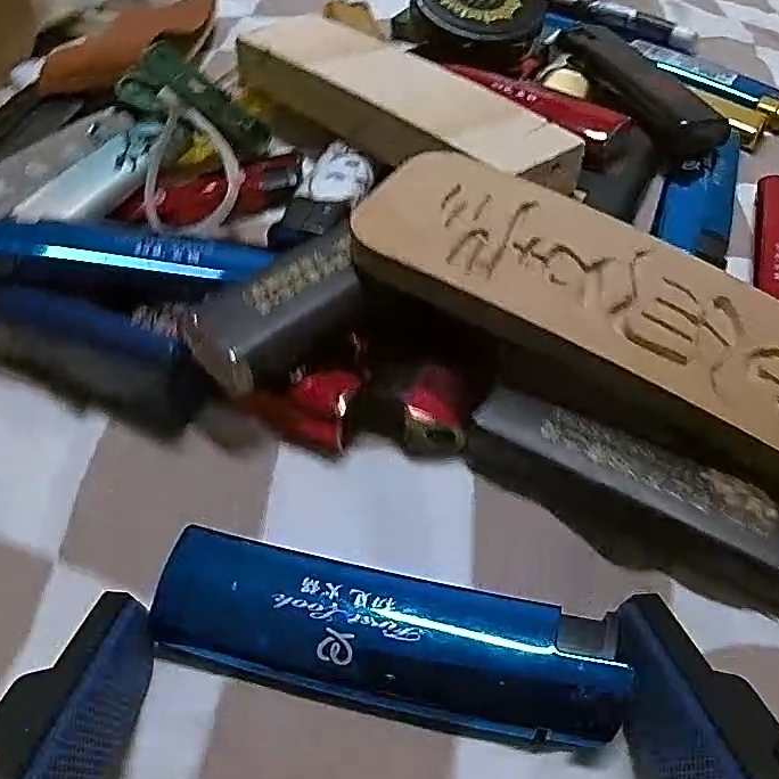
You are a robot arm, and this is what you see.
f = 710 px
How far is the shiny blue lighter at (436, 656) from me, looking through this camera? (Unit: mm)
about 101 mm

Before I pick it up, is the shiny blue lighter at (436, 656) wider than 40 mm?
no

